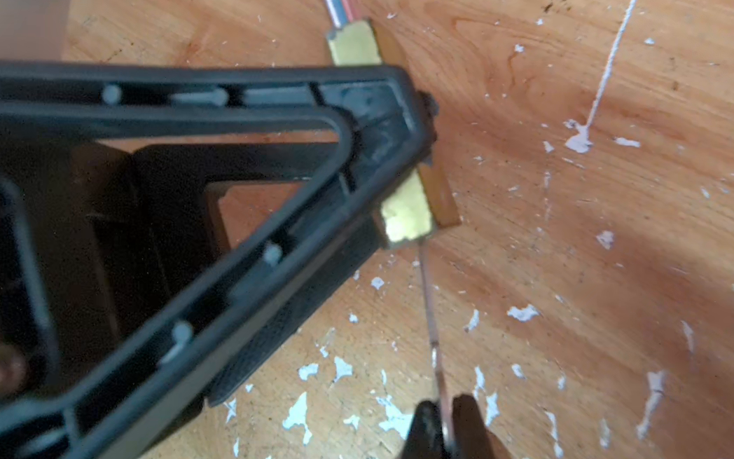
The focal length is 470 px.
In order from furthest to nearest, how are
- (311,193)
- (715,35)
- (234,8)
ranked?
(234,8) → (715,35) → (311,193)

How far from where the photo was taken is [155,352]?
0.253ft

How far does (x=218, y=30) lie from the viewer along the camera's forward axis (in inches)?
12.11

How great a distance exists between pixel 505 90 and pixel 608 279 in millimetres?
97

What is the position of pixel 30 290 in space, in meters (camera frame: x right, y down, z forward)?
(-0.048, 0.007, 0.081)

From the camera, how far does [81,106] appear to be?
79mm

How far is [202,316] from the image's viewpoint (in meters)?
0.078

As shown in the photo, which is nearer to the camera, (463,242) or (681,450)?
(681,450)

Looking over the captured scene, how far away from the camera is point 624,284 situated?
178mm

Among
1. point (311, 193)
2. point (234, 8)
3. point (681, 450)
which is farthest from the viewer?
point (234, 8)

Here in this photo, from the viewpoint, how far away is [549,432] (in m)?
0.177

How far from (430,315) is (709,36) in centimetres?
17.7

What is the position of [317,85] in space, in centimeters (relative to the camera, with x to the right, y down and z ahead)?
(-0.8, -2.3, 8.1)

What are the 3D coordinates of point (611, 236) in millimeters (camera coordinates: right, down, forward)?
(102, 3, 185)

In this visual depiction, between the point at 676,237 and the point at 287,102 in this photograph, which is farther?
the point at 676,237

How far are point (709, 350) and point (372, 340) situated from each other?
13.1cm

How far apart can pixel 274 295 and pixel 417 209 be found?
0.026 m

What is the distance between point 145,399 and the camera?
75 millimetres

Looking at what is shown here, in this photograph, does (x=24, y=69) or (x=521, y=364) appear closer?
(x=24, y=69)

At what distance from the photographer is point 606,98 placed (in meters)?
0.200

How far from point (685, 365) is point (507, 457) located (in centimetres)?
7.2

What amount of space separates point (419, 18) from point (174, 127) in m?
0.203

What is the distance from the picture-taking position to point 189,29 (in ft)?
1.040
